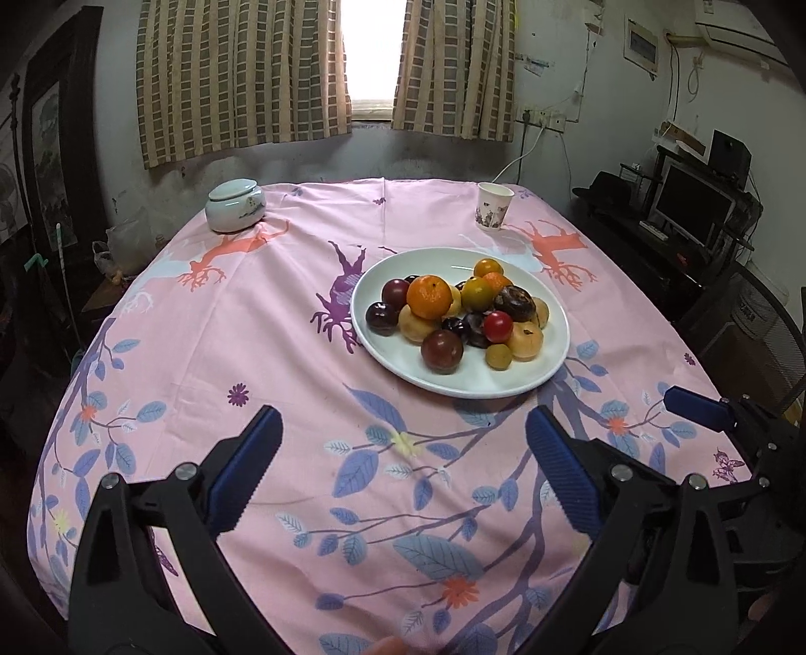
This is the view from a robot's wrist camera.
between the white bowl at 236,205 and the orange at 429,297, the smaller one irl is the orange.
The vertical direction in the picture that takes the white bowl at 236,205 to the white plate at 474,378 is down.
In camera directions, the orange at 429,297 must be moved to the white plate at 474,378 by 46 millimetres right, 81 millimetres down and 1 millimetre forward.
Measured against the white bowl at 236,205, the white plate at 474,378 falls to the right in the image.
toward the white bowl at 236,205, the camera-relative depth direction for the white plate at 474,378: farther
